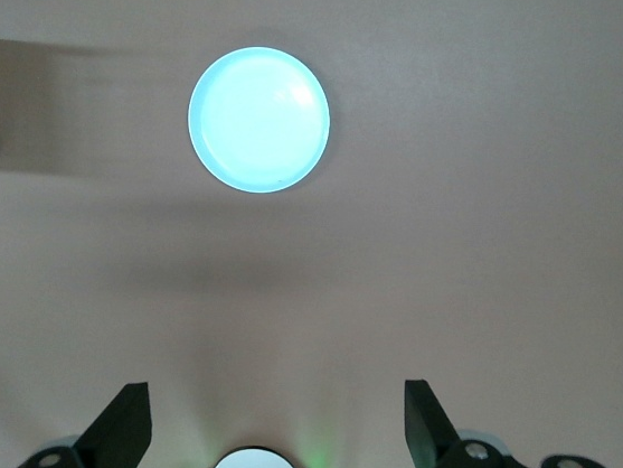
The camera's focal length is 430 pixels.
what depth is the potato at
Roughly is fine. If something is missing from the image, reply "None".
None
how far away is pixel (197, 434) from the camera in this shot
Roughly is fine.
69 centimetres.
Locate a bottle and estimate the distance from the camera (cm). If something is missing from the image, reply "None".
None
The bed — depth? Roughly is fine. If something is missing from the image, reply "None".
None
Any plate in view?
Yep.
